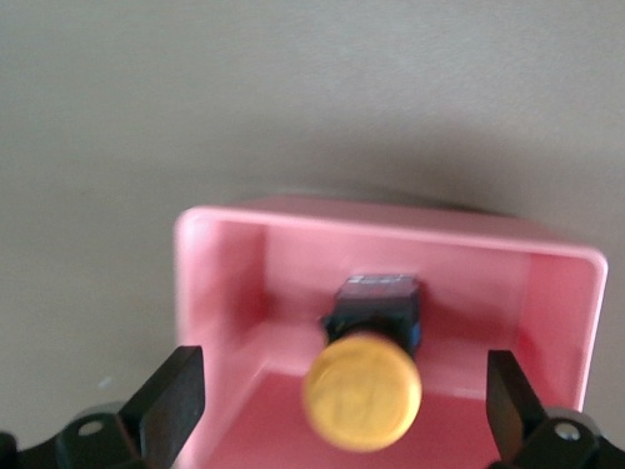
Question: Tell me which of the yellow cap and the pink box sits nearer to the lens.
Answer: That would be the yellow cap.

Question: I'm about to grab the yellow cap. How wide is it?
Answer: Just about 4.0 centimeters.

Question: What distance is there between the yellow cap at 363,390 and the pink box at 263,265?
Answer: They're about 9.7 centimeters apart.

